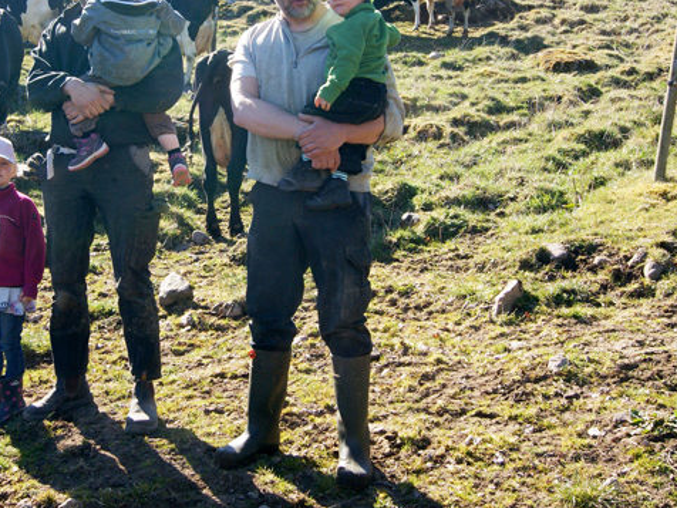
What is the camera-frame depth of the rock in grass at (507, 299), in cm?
545.7
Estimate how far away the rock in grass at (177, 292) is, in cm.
589.8
